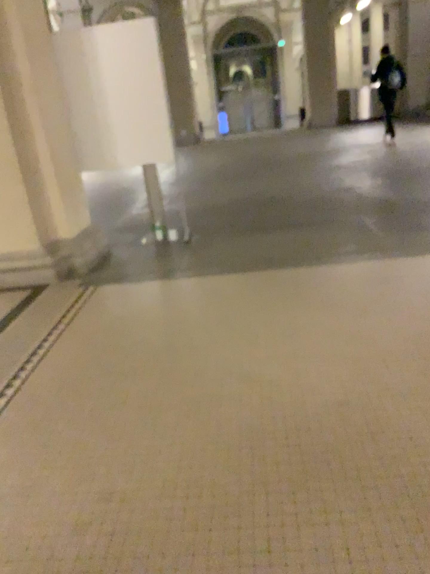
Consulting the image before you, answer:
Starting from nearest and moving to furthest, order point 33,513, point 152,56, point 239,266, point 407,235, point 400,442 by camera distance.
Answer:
point 33,513 → point 400,442 → point 239,266 → point 407,235 → point 152,56

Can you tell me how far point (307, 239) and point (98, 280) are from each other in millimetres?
1755

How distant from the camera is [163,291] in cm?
331

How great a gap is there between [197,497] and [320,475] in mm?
414

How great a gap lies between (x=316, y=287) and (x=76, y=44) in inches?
121

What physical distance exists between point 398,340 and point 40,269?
9.31 feet

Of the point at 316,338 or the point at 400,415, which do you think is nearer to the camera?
the point at 400,415

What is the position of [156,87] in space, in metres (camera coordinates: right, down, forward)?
(-0.52, -1.74, 4.35)

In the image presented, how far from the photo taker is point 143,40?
165 inches

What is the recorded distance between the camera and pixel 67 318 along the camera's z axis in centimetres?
308

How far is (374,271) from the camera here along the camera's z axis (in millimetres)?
3232

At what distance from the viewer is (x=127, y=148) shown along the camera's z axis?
4512 millimetres

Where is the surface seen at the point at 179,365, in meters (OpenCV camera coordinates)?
(-0.17, 0.42, 2.38)

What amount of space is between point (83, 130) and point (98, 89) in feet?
1.28

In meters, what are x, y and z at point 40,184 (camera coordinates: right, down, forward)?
(-1.40, -0.78, 3.88)

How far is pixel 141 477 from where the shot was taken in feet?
5.55

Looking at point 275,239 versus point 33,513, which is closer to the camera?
point 33,513

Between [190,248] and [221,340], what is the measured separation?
5.89 ft

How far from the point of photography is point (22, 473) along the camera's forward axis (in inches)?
70.6

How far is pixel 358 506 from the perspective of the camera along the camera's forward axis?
1470 mm

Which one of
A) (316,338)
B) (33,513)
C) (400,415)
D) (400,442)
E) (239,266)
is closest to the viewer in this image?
(33,513)

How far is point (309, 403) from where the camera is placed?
197 centimetres

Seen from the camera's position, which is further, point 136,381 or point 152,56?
point 152,56
